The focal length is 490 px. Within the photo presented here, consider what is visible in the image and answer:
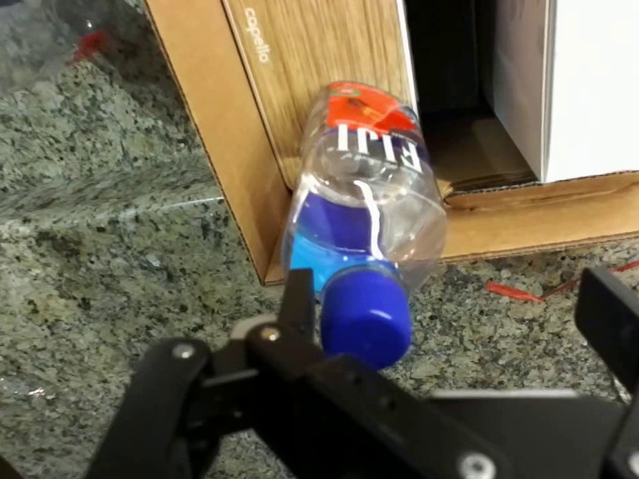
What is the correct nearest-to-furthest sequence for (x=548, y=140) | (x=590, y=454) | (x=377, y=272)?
1. (x=590, y=454)
2. (x=377, y=272)
3. (x=548, y=140)

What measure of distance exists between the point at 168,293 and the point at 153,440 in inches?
15.44

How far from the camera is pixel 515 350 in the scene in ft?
1.545

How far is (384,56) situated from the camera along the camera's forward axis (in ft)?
0.918

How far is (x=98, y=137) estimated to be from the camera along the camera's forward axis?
510mm

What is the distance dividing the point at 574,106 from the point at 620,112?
0.076 ft

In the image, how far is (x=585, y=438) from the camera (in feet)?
0.267

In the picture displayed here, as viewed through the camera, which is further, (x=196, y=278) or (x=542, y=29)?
(x=196, y=278)

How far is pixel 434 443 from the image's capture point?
0.072 meters

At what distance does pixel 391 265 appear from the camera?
18.3 cm

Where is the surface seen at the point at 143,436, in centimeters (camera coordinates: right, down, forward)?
(-3.0, 3.4, 8.6)

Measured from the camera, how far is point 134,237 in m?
0.429

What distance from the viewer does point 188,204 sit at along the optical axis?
40.8cm

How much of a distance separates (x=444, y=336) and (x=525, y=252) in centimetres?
24.9

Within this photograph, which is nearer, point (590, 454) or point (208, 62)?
point (590, 454)

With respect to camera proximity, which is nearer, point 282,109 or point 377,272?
point 377,272

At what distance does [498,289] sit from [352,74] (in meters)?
0.245

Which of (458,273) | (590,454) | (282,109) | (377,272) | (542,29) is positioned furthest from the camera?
(458,273)

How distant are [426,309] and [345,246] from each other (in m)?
0.289

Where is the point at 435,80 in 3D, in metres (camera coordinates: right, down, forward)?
(0.091, -0.125, 0.377)

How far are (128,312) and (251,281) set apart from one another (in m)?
0.127

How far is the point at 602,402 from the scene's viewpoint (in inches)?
3.56

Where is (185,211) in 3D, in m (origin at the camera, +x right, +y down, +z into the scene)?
(-0.109, -0.023, 0.411)
